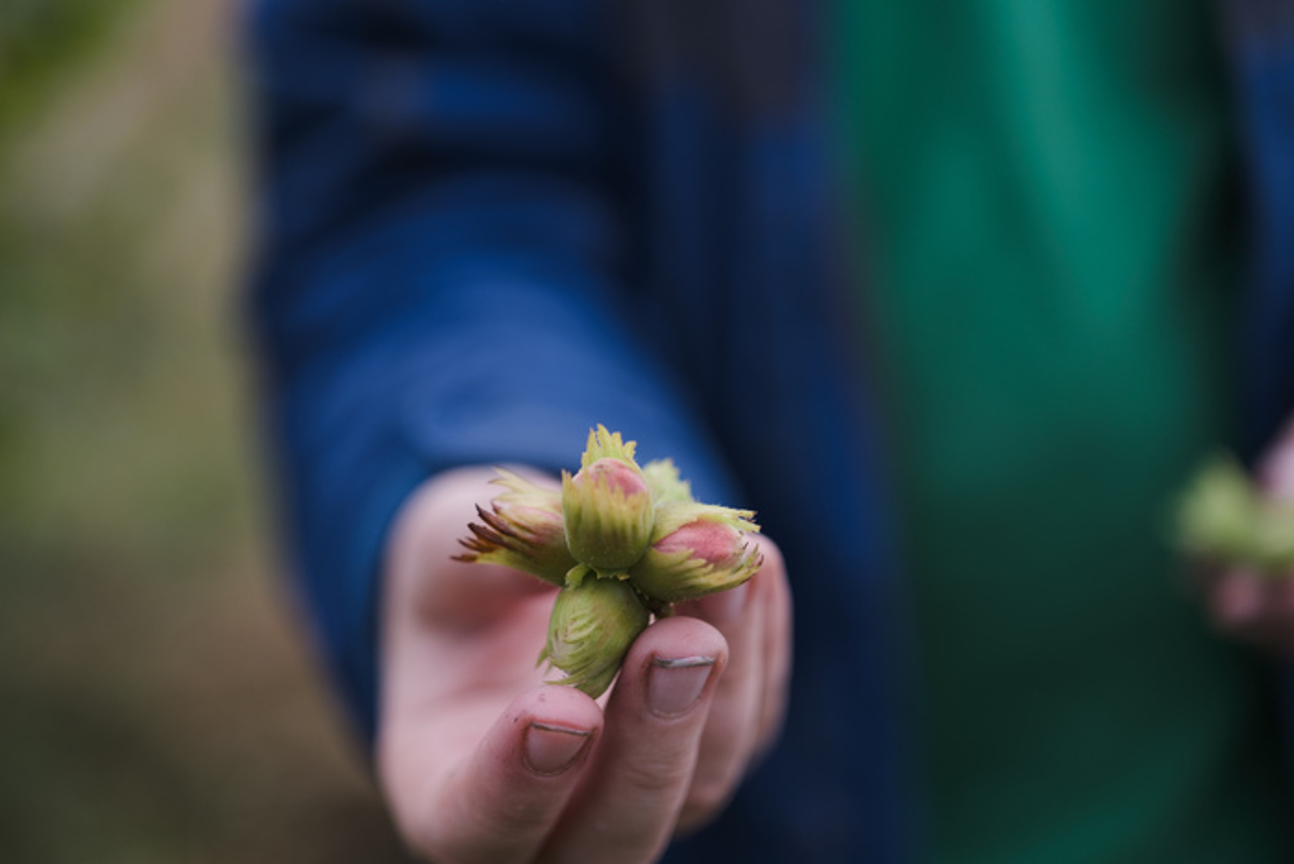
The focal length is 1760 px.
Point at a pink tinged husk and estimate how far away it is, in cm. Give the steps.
Location: (695, 552)
Edges: (629, 578), (758, 528)
Size in pixels = √((758 - 629)² + (578 - 528)²) = 138 px
Actual size ≈ 2.5 cm
Distance = focal length × actual size / size in pixels = 1760 × 2.5 / 138 = 31.9 cm
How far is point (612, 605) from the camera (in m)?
0.32
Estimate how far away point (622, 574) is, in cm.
32.5
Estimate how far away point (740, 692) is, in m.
0.35
